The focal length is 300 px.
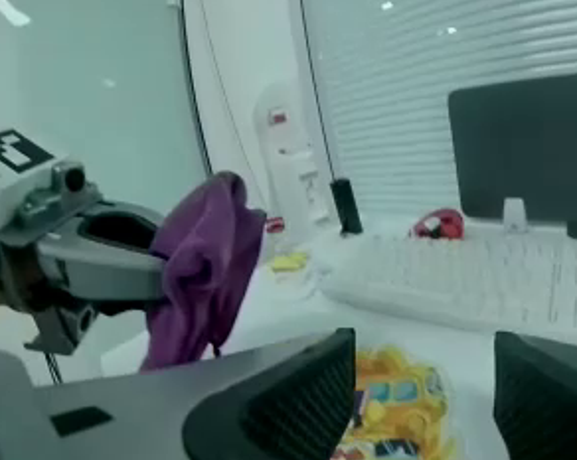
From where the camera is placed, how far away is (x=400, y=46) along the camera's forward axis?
49.8 cm

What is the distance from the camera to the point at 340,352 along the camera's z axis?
10.0cm

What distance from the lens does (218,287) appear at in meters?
0.19

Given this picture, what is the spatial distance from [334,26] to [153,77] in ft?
3.69

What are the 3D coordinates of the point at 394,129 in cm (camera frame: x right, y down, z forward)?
(21.4, -21.5, 58.6)

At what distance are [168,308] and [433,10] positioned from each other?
588 mm

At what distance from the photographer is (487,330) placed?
24.9cm

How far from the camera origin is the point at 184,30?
4.595 ft

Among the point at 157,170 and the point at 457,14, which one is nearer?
the point at 457,14

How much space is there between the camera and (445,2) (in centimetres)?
38.7

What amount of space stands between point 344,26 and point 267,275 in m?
0.56

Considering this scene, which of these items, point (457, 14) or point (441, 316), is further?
point (457, 14)

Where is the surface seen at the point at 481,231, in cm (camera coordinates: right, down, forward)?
(32.3, 1.2, 44.0)

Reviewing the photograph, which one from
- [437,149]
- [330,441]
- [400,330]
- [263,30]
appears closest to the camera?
[330,441]

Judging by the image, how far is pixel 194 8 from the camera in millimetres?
1454

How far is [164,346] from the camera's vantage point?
0.21 m

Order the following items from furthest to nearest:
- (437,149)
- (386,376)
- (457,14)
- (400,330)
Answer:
(437,149)
(457,14)
(400,330)
(386,376)

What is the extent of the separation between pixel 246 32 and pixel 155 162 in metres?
0.97

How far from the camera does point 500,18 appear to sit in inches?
12.64

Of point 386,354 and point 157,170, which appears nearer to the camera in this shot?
point 386,354

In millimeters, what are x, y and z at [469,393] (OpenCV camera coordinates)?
(136, 145, 207)

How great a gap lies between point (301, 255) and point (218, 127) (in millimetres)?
1345
